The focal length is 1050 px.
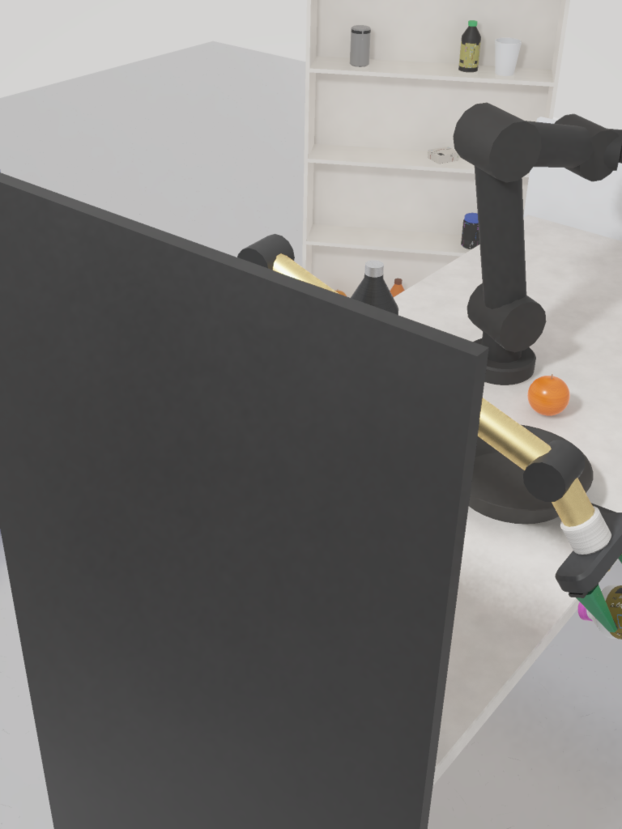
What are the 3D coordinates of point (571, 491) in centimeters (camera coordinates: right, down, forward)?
(31.5, 9.3, 127.3)

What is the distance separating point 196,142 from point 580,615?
15.565 ft

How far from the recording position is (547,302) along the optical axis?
228.0 centimetres

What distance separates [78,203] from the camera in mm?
1162

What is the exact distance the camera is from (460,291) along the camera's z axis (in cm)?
231.4

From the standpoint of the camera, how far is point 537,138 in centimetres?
172.8

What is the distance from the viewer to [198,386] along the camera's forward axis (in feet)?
3.757

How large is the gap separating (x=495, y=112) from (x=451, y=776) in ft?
4.517

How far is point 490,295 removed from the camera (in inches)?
75.52

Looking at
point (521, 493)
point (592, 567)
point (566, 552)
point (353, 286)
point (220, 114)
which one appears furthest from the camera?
point (220, 114)

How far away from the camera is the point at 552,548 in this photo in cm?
158.6

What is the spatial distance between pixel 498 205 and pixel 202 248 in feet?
2.834

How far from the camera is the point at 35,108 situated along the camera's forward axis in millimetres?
6165

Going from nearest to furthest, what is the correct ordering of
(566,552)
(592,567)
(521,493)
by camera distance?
(592,567)
(566,552)
(521,493)

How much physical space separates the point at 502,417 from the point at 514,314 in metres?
0.648

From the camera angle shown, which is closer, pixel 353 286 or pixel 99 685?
pixel 99 685

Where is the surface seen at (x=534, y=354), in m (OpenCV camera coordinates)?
(0.427, -0.115, 2.016)

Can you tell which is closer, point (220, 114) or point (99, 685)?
point (99, 685)

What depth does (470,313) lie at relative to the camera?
1994 millimetres

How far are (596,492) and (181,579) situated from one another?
0.734m

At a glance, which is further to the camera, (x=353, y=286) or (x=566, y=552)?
(x=353, y=286)

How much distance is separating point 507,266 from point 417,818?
995 millimetres

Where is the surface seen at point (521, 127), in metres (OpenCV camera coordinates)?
(0.340, -0.464, 1.703)
